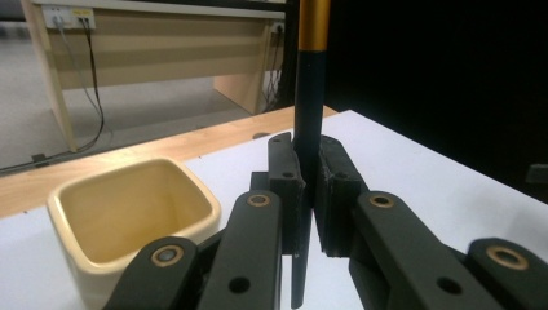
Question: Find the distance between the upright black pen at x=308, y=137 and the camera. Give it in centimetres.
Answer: 9.3

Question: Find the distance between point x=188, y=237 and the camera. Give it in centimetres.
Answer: 15.8

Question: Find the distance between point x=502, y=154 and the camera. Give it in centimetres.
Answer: 76.9

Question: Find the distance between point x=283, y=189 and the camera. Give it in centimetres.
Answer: 8.0

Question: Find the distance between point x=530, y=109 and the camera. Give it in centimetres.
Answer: 70.6

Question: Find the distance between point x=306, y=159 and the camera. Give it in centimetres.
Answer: 9.5

